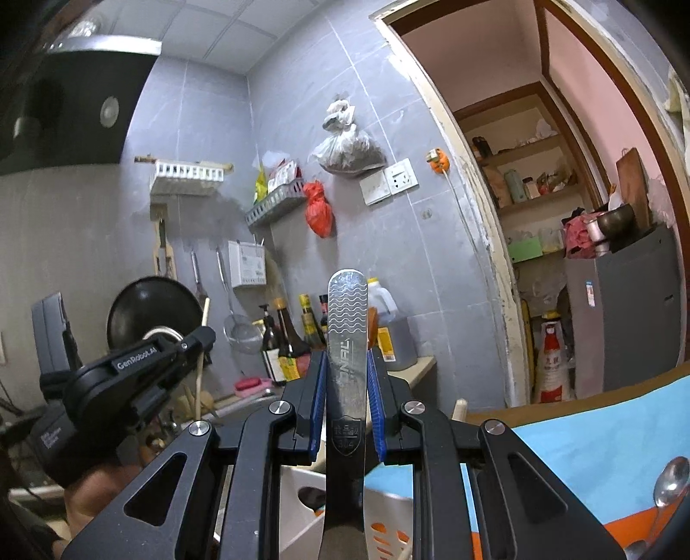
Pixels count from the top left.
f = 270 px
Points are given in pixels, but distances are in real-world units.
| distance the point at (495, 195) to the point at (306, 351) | 1654 millimeters |
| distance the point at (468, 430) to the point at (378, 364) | 48 millimeters |
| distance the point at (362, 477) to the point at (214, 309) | 818 millimeters |
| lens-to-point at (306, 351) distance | 750 millimeters |
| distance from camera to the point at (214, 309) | 791 millimeters |
